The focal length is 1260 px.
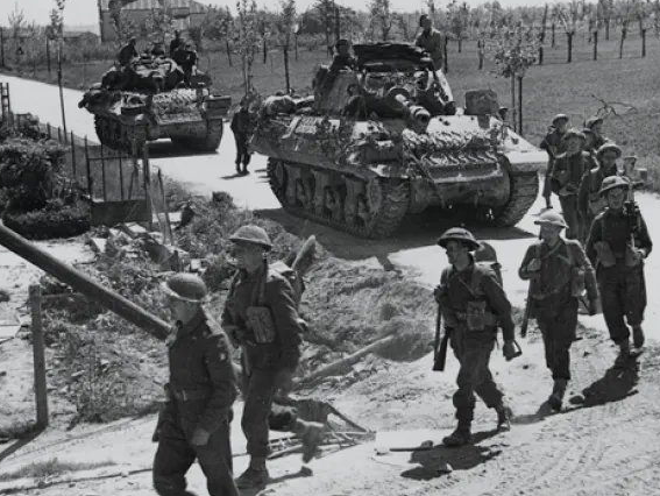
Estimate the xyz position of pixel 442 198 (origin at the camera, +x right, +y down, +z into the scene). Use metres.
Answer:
(1.51, -0.66, 16.88)

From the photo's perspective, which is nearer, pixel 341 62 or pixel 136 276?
pixel 136 276

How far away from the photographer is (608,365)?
10.6 m

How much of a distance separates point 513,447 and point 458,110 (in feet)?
35.5

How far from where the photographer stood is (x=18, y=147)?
23730 millimetres

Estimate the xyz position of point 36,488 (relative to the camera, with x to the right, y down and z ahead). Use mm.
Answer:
(-1923, 1576, 8305)

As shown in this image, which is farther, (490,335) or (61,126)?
(61,126)

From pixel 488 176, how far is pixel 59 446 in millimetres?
8374

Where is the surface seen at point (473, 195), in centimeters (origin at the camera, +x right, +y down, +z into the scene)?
(196, -72, 1723)

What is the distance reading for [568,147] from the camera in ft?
44.5

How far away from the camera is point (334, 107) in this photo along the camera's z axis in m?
19.2

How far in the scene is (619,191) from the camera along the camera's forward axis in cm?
1049

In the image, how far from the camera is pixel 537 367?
1085 centimetres

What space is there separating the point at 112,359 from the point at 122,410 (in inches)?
75.0

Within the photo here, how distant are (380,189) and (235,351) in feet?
13.7

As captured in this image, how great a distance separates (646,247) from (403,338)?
273 cm

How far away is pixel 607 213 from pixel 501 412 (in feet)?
7.93

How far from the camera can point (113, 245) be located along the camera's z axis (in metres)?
18.7

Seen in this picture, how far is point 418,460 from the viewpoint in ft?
27.7

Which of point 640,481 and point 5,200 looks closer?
point 640,481

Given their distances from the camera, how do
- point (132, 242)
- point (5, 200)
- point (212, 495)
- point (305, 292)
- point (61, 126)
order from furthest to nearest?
1. point (61, 126)
2. point (5, 200)
3. point (132, 242)
4. point (305, 292)
5. point (212, 495)

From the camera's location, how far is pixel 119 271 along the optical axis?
1663 centimetres

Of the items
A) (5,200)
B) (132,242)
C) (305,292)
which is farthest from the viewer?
(5,200)
